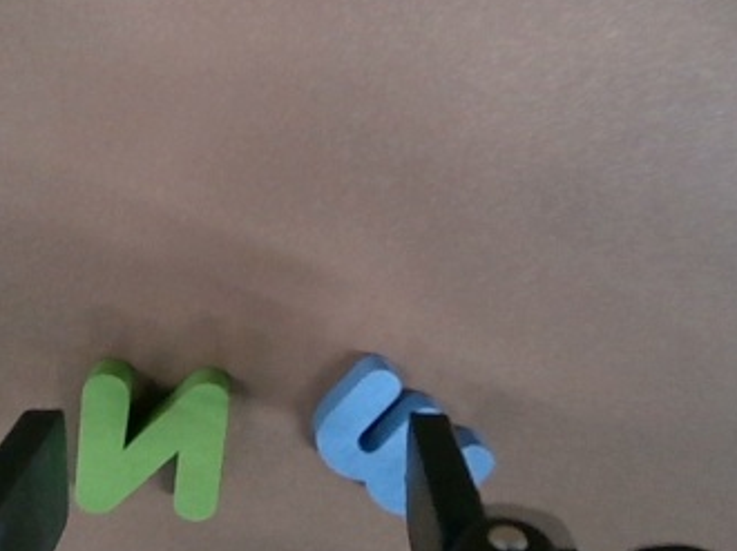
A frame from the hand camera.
the blue letter @ (387, 433) sideways correction	right by 3.1 centimetres
fingertip plane to the blue letter @ (387, 433)	1.8 centimetres
